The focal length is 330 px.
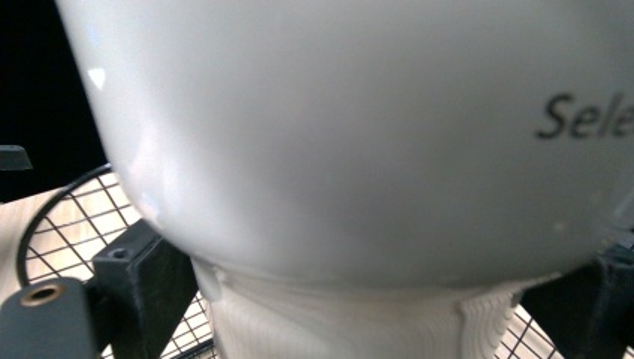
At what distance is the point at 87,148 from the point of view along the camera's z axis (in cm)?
41.0

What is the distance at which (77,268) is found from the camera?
1.028 feet

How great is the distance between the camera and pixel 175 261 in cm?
7.4

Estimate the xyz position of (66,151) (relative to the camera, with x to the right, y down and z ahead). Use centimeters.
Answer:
(-30.6, -3.3, 39.4)

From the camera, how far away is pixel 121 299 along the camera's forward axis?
6.3 cm

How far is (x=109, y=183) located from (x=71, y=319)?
443 mm

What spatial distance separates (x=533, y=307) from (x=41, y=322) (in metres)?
0.100

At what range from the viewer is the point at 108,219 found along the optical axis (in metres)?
0.373

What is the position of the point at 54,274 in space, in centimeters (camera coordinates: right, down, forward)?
(-24.8, 9.0, 30.5)

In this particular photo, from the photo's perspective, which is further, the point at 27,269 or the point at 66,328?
the point at 27,269

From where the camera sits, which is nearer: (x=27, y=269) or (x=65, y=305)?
(x=65, y=305)

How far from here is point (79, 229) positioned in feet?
1.177

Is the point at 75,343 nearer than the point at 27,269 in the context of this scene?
Yes

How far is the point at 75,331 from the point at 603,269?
0.092 m

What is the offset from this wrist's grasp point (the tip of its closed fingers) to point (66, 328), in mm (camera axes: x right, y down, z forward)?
(-49, 18, -60)

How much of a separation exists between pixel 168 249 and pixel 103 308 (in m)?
0.016

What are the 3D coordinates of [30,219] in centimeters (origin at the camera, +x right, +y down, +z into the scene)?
(-33.0, 4.6, 37.2)

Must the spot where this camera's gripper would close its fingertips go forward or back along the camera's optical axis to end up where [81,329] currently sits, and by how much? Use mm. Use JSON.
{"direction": "back", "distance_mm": 60}

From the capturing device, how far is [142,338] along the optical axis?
6.5 centimetres

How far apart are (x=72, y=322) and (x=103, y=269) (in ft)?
0.034

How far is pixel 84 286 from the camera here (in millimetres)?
61

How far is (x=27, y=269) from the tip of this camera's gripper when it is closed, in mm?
362

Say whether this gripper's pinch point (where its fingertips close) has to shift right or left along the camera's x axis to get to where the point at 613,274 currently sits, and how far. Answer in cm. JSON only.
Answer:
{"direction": "right", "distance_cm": 4.5}

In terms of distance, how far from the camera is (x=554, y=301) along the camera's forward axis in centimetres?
7.1
